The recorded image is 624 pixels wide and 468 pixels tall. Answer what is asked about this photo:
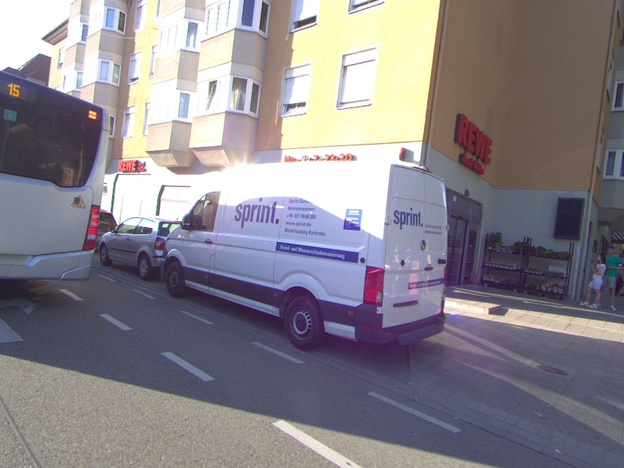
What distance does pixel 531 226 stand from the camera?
1352 cm

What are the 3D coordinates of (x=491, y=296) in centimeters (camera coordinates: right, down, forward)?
(528, 177, 1092)

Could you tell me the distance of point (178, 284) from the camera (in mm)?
7692

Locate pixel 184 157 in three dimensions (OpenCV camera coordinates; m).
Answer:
(-5.19, -3.01, 16.28)

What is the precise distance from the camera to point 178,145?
16067 millimetres

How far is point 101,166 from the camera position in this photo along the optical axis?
20.2 ft

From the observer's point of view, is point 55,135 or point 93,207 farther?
point 93,207

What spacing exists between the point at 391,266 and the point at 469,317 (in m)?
4.18

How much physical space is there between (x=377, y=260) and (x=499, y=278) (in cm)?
1156

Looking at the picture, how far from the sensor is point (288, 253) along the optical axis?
546cm

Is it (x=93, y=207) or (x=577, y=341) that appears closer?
(x=93, y=207)

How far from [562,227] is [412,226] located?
10744mm

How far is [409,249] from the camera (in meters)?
4.84

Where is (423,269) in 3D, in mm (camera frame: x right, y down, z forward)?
(1493, 459, 5055)

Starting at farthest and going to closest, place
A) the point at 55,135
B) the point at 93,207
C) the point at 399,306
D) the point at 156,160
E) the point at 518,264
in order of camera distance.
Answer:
1. the point at 156,160
2. the point at 518,264
3. the point at 93,207
4. the point at 55,135
5. the point at 399,306

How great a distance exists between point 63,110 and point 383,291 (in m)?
5.11

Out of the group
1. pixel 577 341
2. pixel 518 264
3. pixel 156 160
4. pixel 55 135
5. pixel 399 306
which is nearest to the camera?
pixel 399 306

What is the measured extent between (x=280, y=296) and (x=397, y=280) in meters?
1.75

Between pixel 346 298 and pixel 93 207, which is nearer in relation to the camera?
pixel 346 298

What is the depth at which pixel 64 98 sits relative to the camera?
5.81 metres

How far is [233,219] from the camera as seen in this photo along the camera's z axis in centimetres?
652

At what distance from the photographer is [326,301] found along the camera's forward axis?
4.95m

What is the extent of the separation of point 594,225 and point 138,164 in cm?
2098
